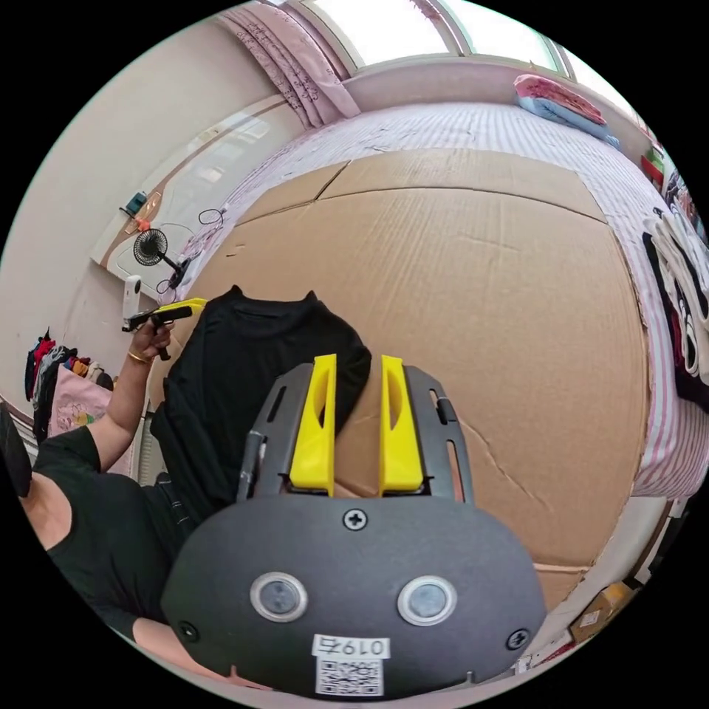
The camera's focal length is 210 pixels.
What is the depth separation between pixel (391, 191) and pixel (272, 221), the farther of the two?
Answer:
18.1 cm
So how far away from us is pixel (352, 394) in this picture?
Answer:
23.9 cm
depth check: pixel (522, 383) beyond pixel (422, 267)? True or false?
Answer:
false
